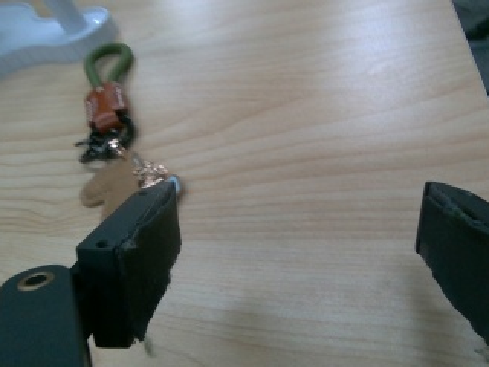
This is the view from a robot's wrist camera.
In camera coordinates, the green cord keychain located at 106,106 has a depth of 7.6 in.
